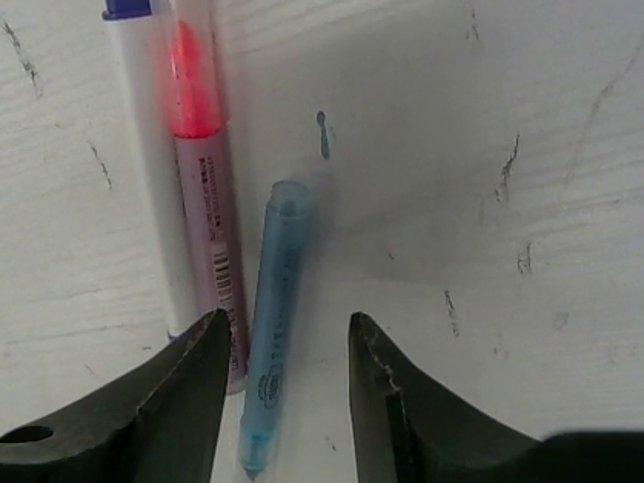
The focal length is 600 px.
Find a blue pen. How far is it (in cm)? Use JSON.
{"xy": [289, 213], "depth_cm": 15.5}
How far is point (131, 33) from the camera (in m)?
0.14
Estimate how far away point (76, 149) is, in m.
0.17
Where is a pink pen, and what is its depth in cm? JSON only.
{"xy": [186, 66], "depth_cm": 14.0}
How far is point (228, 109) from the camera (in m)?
0.15
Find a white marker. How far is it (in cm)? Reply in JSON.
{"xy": [132, 29], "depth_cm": 13.7}
